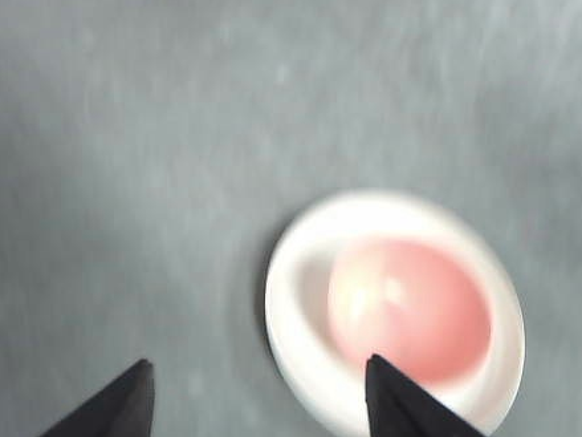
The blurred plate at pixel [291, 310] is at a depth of 45.2 centimeters.
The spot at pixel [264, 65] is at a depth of 57.5 centimeters.
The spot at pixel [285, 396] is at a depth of 42.9 centimeters.
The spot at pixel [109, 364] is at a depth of 40.7 centimeters.
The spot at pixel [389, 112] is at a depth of 58.6 centimeters.
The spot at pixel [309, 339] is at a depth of 44.9 centimeters.
